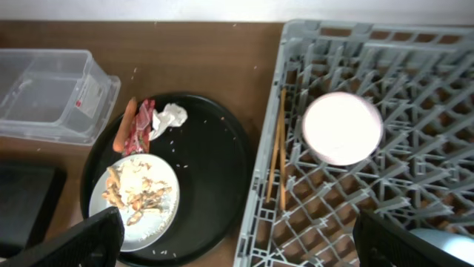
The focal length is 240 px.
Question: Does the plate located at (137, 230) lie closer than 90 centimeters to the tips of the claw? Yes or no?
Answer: Yes

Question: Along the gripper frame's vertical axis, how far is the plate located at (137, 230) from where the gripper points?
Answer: 28.8 centimeters down

